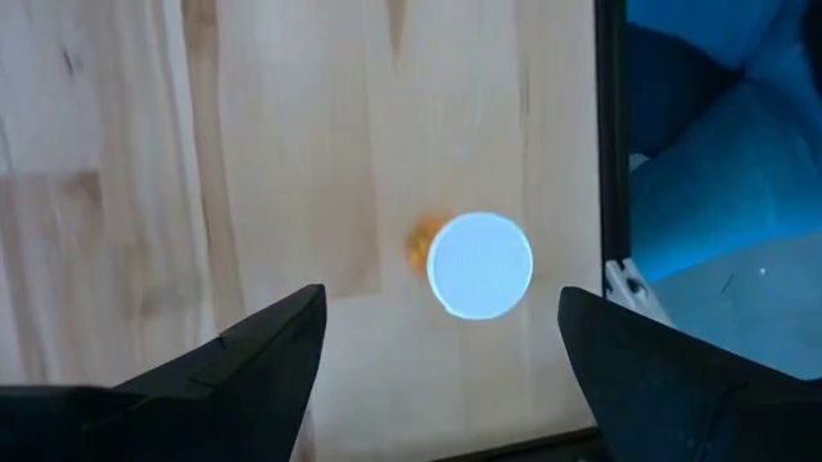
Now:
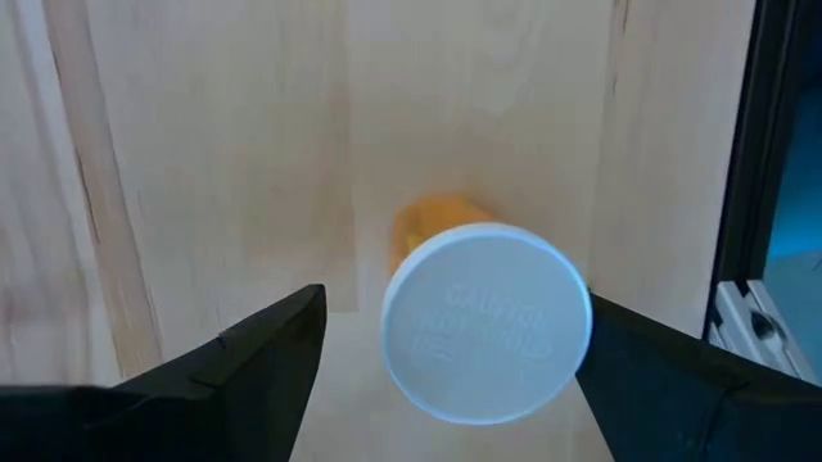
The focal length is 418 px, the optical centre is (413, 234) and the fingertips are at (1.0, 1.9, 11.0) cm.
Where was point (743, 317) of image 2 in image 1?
[622, 282]
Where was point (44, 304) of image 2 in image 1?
[171, 301]
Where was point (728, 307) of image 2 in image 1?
[614, 277]
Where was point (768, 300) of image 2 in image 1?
[636, 271]
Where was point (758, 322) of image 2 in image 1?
[631, 284]
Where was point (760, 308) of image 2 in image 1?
[632, 276]
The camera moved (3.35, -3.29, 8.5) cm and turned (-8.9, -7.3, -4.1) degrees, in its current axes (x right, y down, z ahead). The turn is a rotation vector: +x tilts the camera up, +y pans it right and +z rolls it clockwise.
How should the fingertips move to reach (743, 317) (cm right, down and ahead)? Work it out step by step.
Match in image 1: (622, 282)
Lens distortion: small
Corrected for the turn = (622, 282) rotated by (8.9, 7.3, 4.1) degrees = (689, 236)
Parallax in y = 236 - 317 = -81 px
Pixels from centre = 236 - 234 = 2 px
Depth = (focal length * move down - pixels from centre * move ahead) / parallax = (418 * (-3.29) - 2 * 8.5) / (-81) = (-1375.22 - 17) / (-81) = -1392.22 / (-81) = 17.2 cm
Right of the camera ≈ 13.8 cm
Down from the camera ≈ 3.5 cm
From the fingertips = (right, down, depth) - fingertips = (13.8, 3.5, 17.2) - (1.0, 1.9, 11.0) = (12.8, 1.6, 6.2) cm
Between the fingers? no
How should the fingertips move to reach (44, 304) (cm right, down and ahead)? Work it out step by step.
Match in image 1: (171, 301)
Lens distortion: small
Corrected for the turn = (171, 301) rotated by (8.9, 7.3, 4.1) degrees = (238, 219)
Parallax in x = 238 - 44 = 194 px
Pixels from centre = 238 - 413 = -175 px
Depth = (focal length * move right - pixels from centre * move ahead) / parallax = (418 * 3.35 - (-175) * 8.5) / 194 = (1400.3 - (-1487.5)) / 194 = 2887.8 / 194 = 14.9 cm
Right of the camera ≈ -13.4 cm
Down from the camera ≈ 2.6 cm
From the fingertips = (right, down, depth) - fingertips = (-13.4, 2.6, 14.9) - (1.0, 1.9, 11.0) = (-14.4, 0.7, 3.9) cm
Between the fingers? no
